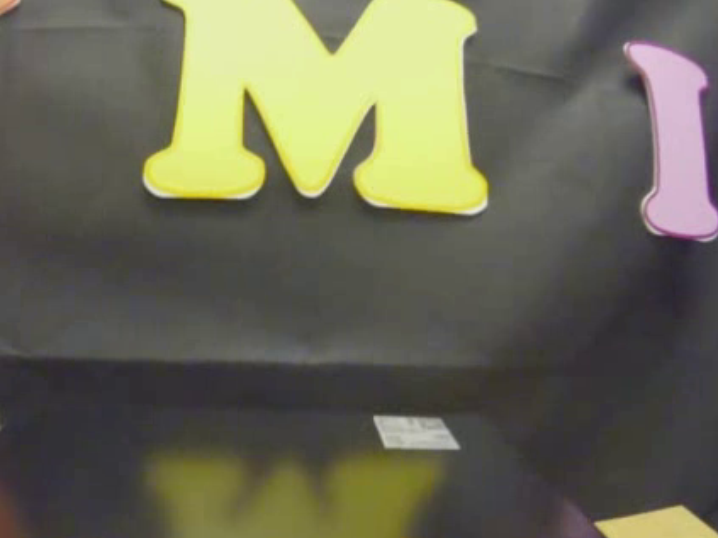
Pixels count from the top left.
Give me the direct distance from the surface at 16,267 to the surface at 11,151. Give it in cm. 14.0 cm
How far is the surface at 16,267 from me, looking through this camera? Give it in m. 0.472 m
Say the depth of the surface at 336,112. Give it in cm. 55.2 cm
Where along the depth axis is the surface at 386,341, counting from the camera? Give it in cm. 56.6 cm
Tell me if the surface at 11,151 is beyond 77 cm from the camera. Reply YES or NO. NO
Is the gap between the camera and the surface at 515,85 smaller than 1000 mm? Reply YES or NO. YES
